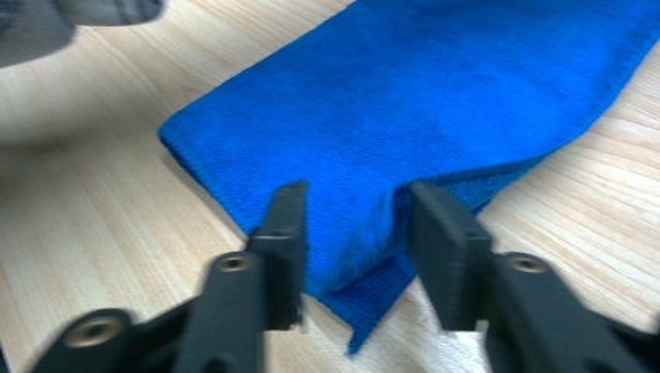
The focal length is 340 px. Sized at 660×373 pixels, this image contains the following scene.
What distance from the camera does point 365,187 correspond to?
15.0cm

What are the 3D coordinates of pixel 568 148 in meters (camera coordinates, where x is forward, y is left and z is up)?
(0.153, -0.110, 0.018)

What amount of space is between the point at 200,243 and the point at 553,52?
8.06 inches

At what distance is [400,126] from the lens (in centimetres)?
16.5

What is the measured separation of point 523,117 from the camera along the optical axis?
16.0cm

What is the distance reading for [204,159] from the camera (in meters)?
0.163

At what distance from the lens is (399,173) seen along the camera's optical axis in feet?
0.496

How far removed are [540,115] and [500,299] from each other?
0.131 m

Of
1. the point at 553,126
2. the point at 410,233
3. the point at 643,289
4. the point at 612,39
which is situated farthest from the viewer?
the point at 612,39

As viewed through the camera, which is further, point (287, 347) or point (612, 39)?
point (612, 39)

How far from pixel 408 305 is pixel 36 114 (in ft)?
0.797

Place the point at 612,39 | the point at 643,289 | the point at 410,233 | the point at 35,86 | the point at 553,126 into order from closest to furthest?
1. the point at 410,233
2. the point at 643,289
3. the point at 553,126
4. the point at 612,39
5. the point at 35,86

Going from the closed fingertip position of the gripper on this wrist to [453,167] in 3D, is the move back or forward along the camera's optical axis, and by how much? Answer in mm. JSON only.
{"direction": "forward", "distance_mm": 38}

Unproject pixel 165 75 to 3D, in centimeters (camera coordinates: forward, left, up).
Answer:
(21.4, 10.4, 7.2)

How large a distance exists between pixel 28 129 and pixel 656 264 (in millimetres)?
315

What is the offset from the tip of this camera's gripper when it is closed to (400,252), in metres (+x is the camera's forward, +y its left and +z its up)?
(0.006, -0.016, -0.015)

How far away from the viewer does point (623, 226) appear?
0.132 m

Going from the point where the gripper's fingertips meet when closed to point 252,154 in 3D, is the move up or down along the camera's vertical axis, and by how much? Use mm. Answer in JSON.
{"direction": "up", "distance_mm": 24}

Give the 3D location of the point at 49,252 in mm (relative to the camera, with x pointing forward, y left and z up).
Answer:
(154, 128, -30)

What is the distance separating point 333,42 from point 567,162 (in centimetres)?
13.9

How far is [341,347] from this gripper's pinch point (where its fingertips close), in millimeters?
50

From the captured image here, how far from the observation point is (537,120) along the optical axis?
0.158 meters

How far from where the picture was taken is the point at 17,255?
0.507ft

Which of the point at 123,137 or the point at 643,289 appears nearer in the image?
the point at 643,289

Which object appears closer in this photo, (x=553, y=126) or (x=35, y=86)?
(x=553, y=126)

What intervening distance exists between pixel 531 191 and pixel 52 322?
206mm

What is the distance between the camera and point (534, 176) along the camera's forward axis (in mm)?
147
